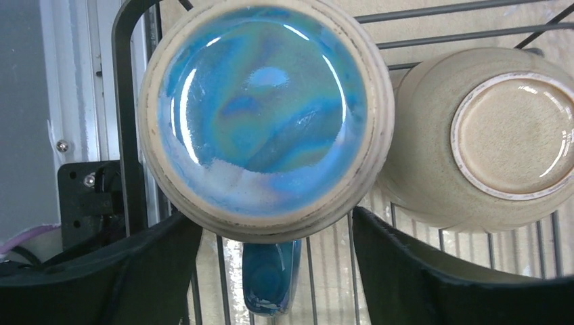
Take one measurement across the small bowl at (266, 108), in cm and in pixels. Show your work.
Physical size ≈ 7.9 cm
Opposite edges: (139, 121), (393, 121)
Apparent size = 393 - 139 = 254 px
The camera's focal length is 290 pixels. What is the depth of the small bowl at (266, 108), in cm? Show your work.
Depth = focal length × physical size / apparent size = 290 × 7.9 / 254 = 9.0 cm
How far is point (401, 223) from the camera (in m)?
0.22
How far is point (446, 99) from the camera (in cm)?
14.4
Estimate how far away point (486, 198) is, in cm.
13.9
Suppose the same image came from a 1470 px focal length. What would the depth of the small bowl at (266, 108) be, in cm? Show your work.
Depth = focal length × physical size / apparent size = 1470 × 7.9 / 254 = 45.7 cm
